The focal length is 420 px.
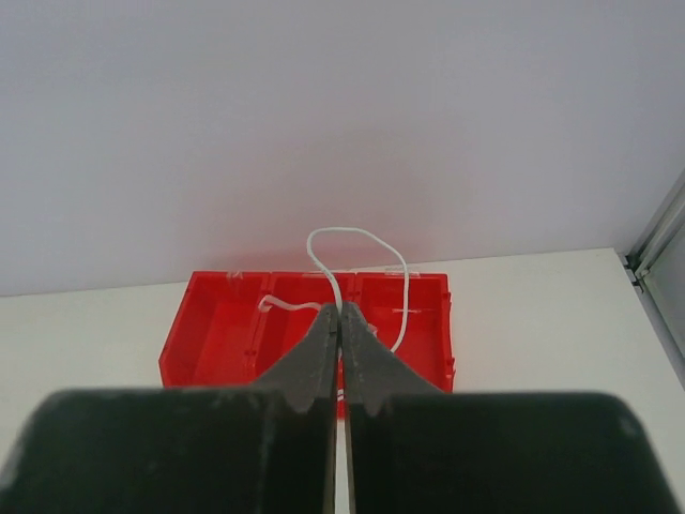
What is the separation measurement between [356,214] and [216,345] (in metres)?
0.277

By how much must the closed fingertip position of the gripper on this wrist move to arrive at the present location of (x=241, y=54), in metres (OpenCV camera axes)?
(-0.097, -0.218, 0.250)

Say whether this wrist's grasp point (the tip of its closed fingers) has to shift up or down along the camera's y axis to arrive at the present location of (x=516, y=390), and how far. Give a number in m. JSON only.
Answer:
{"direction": "down", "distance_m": 0.142}

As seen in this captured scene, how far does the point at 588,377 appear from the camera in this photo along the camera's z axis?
51.7 cm

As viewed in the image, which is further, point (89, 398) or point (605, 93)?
point (605, 93)

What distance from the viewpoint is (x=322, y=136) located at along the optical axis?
18.61 inches

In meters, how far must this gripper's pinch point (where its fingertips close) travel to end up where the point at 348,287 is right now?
0.408

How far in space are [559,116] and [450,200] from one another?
0.158 meters

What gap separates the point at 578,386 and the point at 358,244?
0.342 metres

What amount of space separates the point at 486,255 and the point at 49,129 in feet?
1.950

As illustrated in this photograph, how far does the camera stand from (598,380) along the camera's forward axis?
0.513 meters

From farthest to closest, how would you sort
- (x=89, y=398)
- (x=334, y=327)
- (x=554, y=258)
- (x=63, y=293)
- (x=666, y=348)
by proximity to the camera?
(x=63, y=293), (x=554, y=258), (x=666, y=348), (x=334, y=327), (x=89, y=398)

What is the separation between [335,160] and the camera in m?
0.500

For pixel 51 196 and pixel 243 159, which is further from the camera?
pixel 51 196

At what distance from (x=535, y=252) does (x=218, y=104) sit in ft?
1.614

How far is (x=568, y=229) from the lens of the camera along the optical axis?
1.953 feet

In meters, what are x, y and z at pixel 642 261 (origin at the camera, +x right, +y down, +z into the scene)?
(0.441, -0.001, 0.609)

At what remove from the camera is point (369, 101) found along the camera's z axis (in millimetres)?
438

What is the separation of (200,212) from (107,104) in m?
0.174

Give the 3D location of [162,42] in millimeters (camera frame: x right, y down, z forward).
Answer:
(-172, -208, 391)

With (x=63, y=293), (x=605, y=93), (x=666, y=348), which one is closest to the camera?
(x=605, y=93)

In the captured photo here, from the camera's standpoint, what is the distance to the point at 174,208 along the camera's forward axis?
22.23 inches

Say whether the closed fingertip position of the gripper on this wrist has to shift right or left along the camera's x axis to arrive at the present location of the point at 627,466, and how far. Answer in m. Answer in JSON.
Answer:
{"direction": "right", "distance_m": 0.022}

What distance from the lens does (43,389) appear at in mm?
614

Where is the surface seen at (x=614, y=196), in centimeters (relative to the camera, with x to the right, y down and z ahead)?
(35.5, -8.7, 54.2)

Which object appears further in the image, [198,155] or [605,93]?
[198,155]

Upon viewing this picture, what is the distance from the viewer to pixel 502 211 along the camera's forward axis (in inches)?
22.30
